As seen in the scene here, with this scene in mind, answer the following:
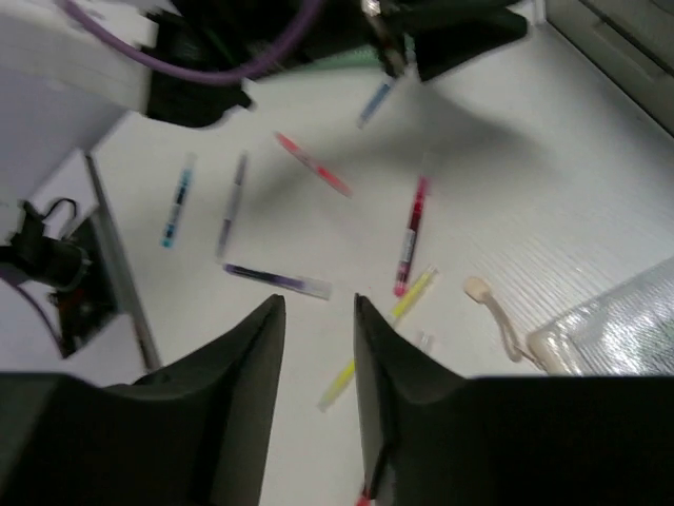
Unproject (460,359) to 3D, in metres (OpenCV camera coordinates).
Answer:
(0.094, 0.077, 0.314)

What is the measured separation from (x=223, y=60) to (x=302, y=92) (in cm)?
22.6

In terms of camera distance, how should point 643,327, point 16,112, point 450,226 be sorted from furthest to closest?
point 16,112, point 450,226, point 643,327

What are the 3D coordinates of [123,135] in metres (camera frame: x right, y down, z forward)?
(-0.373, -0.216, 0.715)

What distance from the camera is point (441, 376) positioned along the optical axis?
0.077m

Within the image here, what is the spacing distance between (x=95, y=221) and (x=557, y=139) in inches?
24.98

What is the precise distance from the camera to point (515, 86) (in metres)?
0.380

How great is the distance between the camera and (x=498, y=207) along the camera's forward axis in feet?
1.132

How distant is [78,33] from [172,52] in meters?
0.060

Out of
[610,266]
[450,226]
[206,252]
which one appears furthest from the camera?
[206,252]

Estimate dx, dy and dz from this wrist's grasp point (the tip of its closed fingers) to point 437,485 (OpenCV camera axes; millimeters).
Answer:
(17, 8, -105)

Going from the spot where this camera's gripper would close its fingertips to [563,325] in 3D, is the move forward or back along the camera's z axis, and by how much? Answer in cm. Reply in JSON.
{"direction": "forward", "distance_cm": 13.7}

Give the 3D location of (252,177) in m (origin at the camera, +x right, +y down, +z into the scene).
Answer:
(-0.104, -0.100, 0.506)

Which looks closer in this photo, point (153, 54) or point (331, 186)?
point (153, 54)

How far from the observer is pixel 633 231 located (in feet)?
0.955

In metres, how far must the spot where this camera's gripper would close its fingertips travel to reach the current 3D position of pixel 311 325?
0.244

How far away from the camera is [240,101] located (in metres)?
0.334

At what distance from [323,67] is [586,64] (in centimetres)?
29.3

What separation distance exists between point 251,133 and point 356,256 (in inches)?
10.08

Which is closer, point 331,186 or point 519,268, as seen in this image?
point 519,268

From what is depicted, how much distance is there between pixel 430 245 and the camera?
0.361 metres

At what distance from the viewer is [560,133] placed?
0.343 meters

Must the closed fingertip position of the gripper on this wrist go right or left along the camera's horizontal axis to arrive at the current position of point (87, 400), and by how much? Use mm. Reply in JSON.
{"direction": "left", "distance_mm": 16}

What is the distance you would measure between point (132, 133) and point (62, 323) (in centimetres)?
33.4

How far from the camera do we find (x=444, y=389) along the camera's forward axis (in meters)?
0.068

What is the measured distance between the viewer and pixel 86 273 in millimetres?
580
